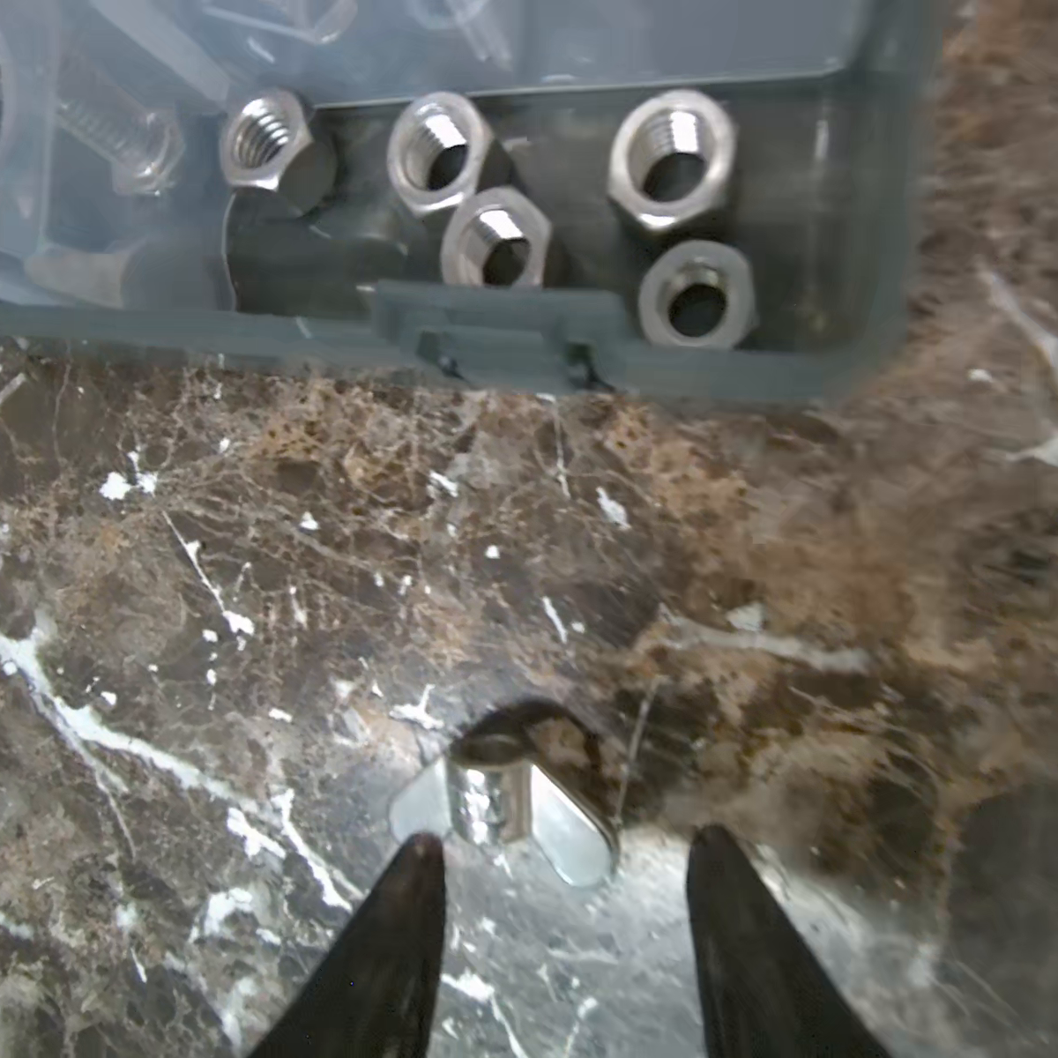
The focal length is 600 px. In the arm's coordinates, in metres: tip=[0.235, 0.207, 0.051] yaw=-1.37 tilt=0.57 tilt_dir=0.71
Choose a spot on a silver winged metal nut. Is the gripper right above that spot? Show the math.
Silver winged metal nut: pixel (512, 805)
Where the gripper would land: (614, 770)
Error right in the image ≈ -0.018 m
Error up in the image ≈ -0.003 m
Image right, in the arm's axes = (cos(yaw), sin(yaw)) = (cos(-1.37), sin(-1.37)) = (0.199, -0.980)
Image up, in the arm's axes = (-sin(yaw), cos(yaw)) = (0.980, 0.199)
Move = error right × image right + error up × image up = -0.018 × (0.199, -0.980) + (-0.003) × (0.980, 0.199) = (-0.007, 0.017) m
New position = tip + move = (0.235, 0.207) + (-0.007, 0.017) = (0.228, 0.224) m
Distance to move = √((-0.007)² + 0.017²) = 0.018 m
Lined up (within 0.02 m)? 0.018 < 0.02, so yes
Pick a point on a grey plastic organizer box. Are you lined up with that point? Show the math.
Grey plastic organizer box: pixel (85, 321)
Where the gripper would land: (614, 770)
Error right in the image ≈ -0.088 m
Error up in the image ≈ 0.085 m
Image right, in the arm's axes = (cos(yaw), sin(yaw)) = (cos(-1.37), sin(-1.37)) = (0.199, -0.980)
Image up, in the arm's axes = (-sin(yaw), cos(yaw)) = (0.980, 0.199)
Move = error right × image right + error up × image up = -0.088 × (0.199, -0.980) + 0.085 × (0.980, 0.199) = (0.066, 0.103) m
New position = tip + move = (0.235, 0.207) + (0.066, 0.103) = (0.301, 0.310) m
Distance to move = √(0.066² + 0.103²) = 0.122 m
Lined up (within 0.02 m)? 0.122 ≥ 0.02, so no
